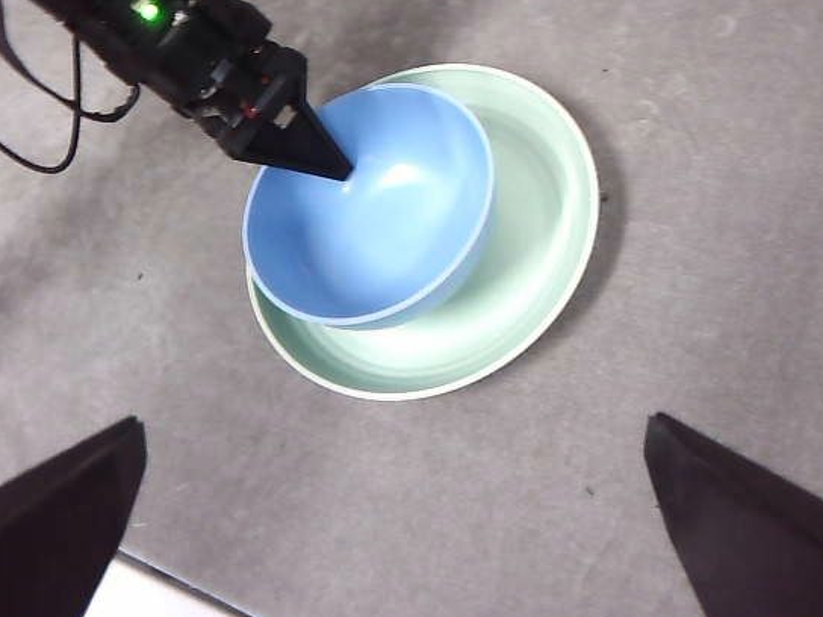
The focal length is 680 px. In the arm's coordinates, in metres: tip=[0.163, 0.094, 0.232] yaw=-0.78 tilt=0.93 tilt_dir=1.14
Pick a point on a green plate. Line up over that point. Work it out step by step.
Green plate: pixel (528, 271)
Spot straight below the gripper: (598, 554)
Error right in the picture ≈ -0.015 m
Error up in the picture ≈ 0.134 m
Picture right, in the arm's axes = (cos(yaw), sin(yaw)) = (cos(-0.78), sin(-0.78)) = (0.711, -0.703)
Picture up, in the arm's axes = (-sin(yaw), cos(yaw)) = (0.703, 0.711)
Move = error right · picture right + error up · picture up = -0.015 · (0.711, -0.703) + 0.134 · (0.703, 0.711) = (0.084, 0.106) m
Target = tip + move = (0.163, 0.094) + (0.084, 0.106) = (0.247, 0.200) m
Length of the move = √(0.084² + 0.106²) = 0.135 m
Lined up before the move (within 0.02 m)? 0.135 ≥ 0.02, so no
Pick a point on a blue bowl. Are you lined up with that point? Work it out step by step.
Blue bowl: pixel (368, 251)
Spot straight below the gripper: (598, 554)
Error right in the picture ≈ -0.102 m
Error up in the picture ≈ 0.159 m
Picture right, in the arm's axes = (cos(yaw), sin(yaw)) = (cos(-0.78), sin(-0.78)) = (0.711, -0.703)
Picture up, in the arm's axes = (-sin(yaw), cos(yaw)) = (0.703, 0.711)
Move = error right · picture right + error up · picture up = -0.102 · (0.711, -0.703) + 0.159 · (0.703, 0.711) = (0.039, 0.185) m
Target = tip + move = (0.163, 0.094) + (0.039, 0.185) = (0.202, 0.279) m
Length of the move = √(0.039² + 0.185²) = 0.189 m
Lined up (within 0.02 m)? 0.189 ≥ 0.02, so no
